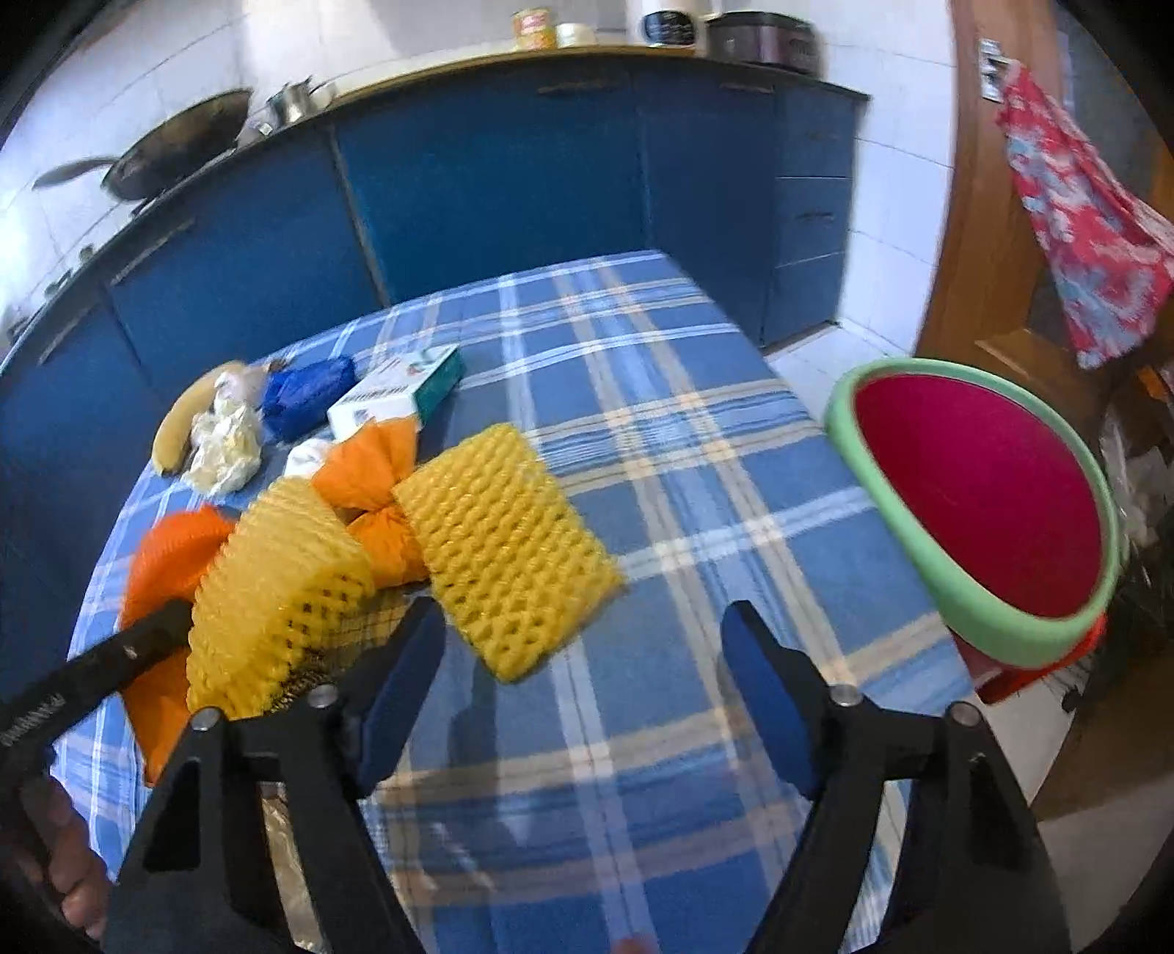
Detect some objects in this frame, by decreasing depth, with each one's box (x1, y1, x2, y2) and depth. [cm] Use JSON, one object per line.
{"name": "crumpled white plastic wrapper", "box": [216, 365, 269, 409], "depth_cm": 28.7}
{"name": "blue plastic bag", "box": [261, 357, 357, 443], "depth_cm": 24.6}
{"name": "crumpled white plastic wrapper", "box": [182, 372, 262, 498], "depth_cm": 21.7}
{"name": "crumpled white plastic wrapper", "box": [284, 438, 334, 479], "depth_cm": 17.4}
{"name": "orange cloth", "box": [311, 418, 428, 589], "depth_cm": 16.9}
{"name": "yellow foam fruit net", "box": [395, 424, 623, 682], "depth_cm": 15.1}
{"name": "yellow foam fruit net", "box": [187, 478, 374, 718], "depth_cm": 10.5}

